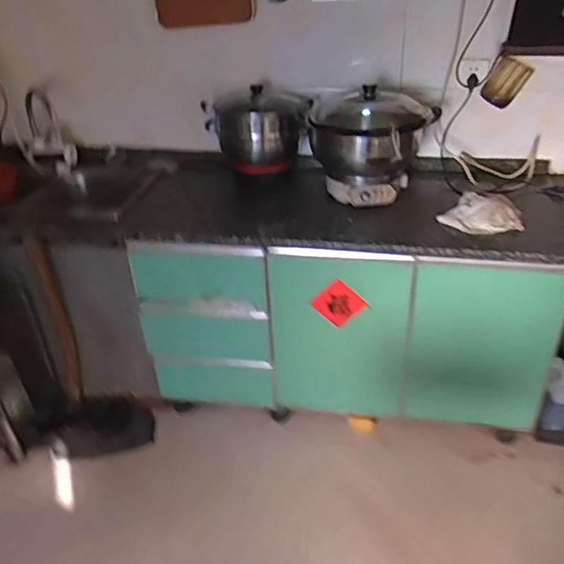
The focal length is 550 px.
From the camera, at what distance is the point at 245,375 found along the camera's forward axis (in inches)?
70.28

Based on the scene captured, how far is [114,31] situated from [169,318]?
961 millimetres

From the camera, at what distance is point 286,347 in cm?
169.5

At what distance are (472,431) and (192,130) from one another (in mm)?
1393

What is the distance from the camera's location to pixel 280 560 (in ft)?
5.031

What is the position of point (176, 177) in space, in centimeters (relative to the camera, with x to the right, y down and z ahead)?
(-37.8, -37.5, 198.2)

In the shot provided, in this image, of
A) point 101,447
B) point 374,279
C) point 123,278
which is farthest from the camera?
point 101,447

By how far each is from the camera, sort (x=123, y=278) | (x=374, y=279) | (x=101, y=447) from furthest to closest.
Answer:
(x=101, y=447) > (x=123, y=278) > (x=374, y=279)

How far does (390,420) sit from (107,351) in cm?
99.6

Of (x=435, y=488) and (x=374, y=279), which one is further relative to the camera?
(x=435, y=488)

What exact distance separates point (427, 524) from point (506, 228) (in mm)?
880

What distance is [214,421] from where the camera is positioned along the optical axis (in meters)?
1.900

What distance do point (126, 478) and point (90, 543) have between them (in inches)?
9.77

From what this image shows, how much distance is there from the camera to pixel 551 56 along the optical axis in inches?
66.08

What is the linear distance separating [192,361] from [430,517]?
0.861 meters

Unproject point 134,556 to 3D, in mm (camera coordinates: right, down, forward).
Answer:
(-408, 761, 1536)

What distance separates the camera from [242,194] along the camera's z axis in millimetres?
2009

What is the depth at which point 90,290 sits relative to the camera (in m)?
1.769

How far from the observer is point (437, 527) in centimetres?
161.4

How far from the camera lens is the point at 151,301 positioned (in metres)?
1.636

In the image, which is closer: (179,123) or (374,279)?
(374,279)

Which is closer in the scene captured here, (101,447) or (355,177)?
(355,177)

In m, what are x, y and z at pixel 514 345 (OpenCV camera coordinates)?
(0.719, 0.196, 1.716)
